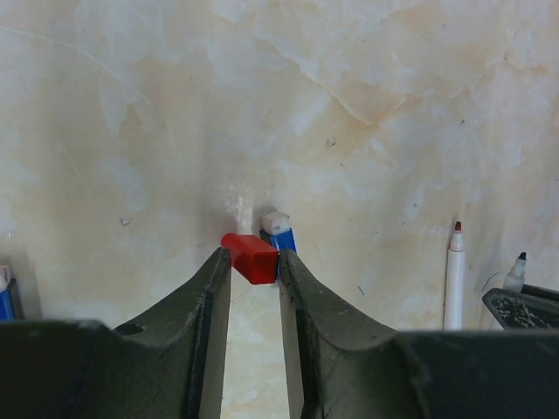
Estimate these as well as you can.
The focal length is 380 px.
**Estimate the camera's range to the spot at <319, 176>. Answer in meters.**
About 0.19m.

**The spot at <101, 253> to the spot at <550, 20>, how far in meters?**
About 0.28m.

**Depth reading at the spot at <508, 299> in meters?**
About 0.23m.

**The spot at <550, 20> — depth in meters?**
About 0.23m.

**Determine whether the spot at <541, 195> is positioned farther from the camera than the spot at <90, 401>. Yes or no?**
Yes.

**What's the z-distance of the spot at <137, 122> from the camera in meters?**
About 0.15m.

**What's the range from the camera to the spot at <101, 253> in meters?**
About 0.15m.

